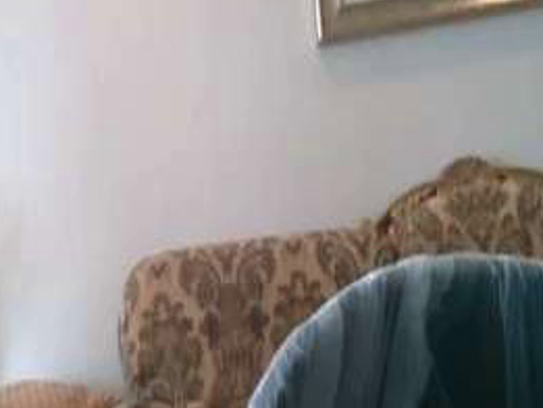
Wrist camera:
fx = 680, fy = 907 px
Of pixel (256, 279) and pixel (65, 19), the lower depth value goes to pixel (256, 279).
In this image, the depth of pixel (429, 171) is roughly 215 centimetres.
Seen from the camera, pixel (242, 159) lies at a depth of 212 centimetres.
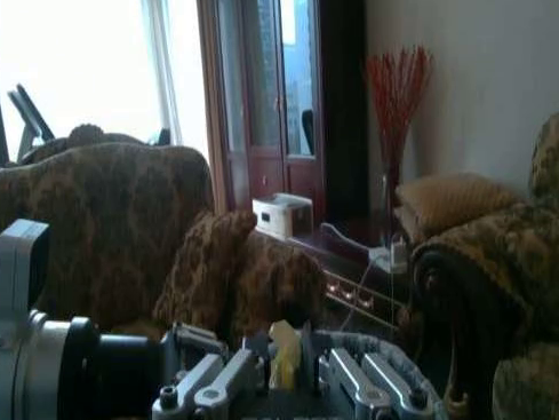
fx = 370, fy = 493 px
Of pixel (1, 38) and pixel (217, 255), the lower depth value goes to pixel (217, 255).
In this image, the depth of pixel (448, 375) is roughly 143 centimetres.
Seen from the camera, pixel (66, 30) lies at a depth of 317 centimetres.
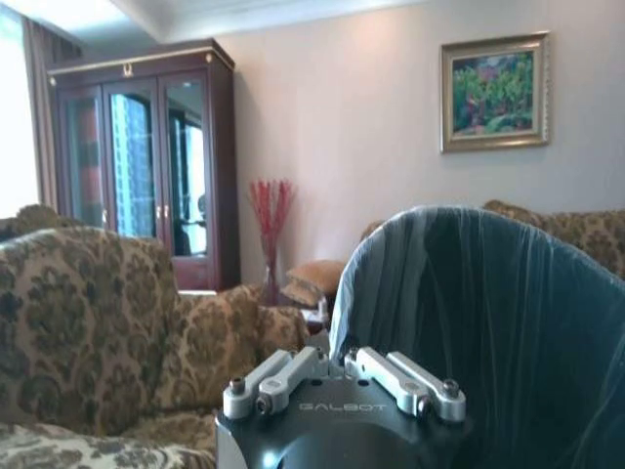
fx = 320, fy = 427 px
Of pixel (538, 299) and pixel (441, 177), the lower depth value goes to pixel (538, 299).
In this image, the depth of pixel (148, 280) is roughly 140 centimetres.
Seen from the camera, pixel (120, 25) lies at a depth of 283 centimetres.
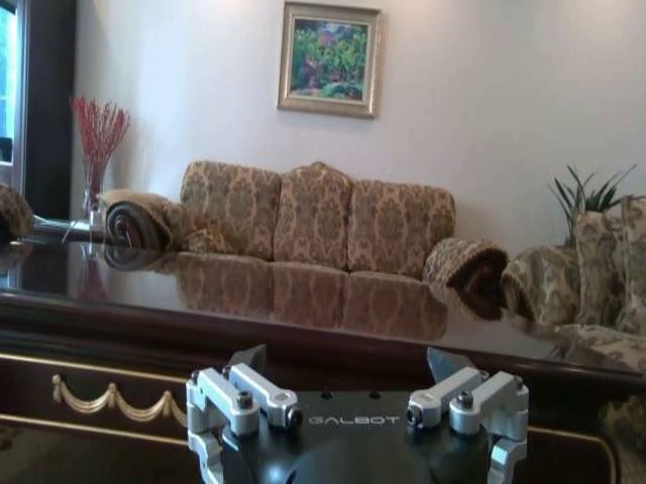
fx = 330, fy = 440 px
In this image, the depth of pixel (237, 245) is roughly 237 centimetres.
Seen from the camera, pixel (587, 116) lies at a depth of 258 centimetres.
